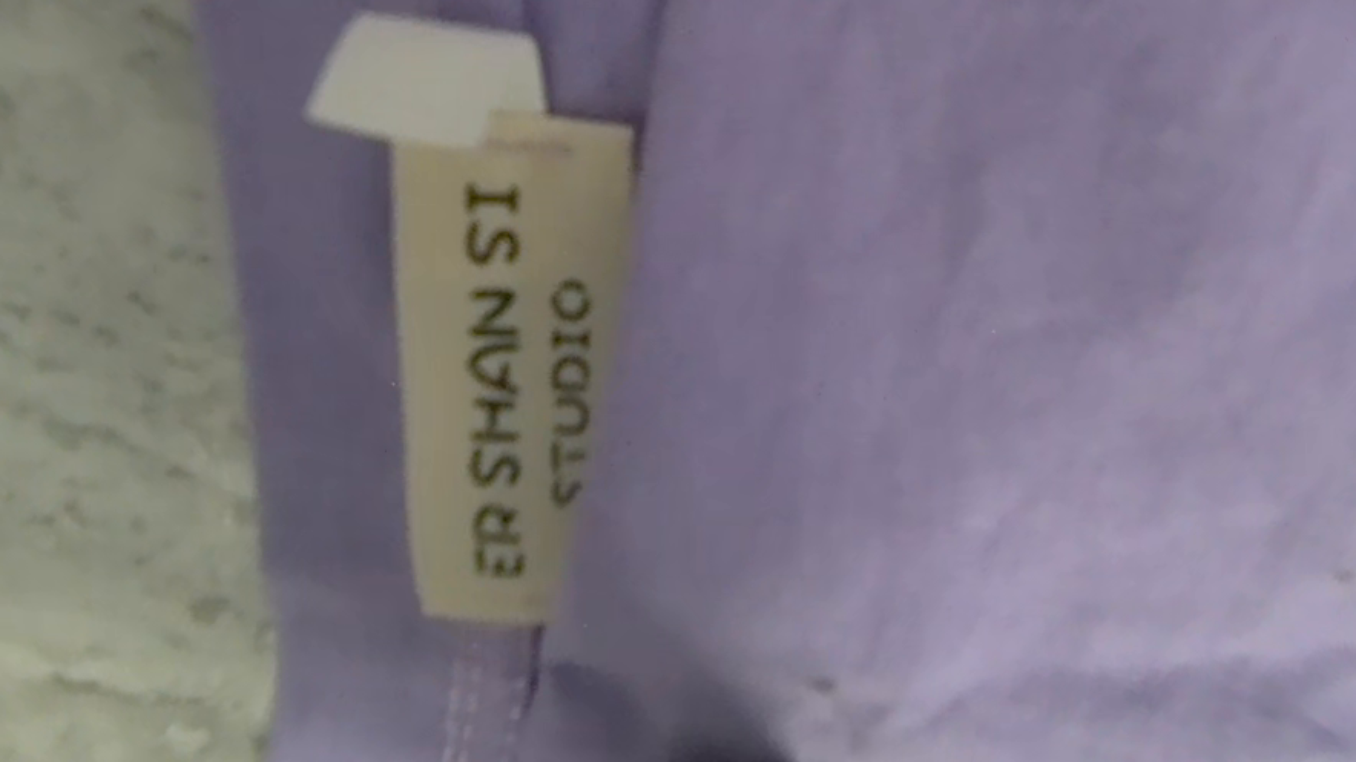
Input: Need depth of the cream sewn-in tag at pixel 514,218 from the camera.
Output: The camera depth at the cream sewn-in tag at pixel 514,218 is 7.6 cm.
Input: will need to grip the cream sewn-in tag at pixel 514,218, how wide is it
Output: A gripper closing on the cream sewn-in tag at pixel 514,218 needs an opening of about 1.6 cm.
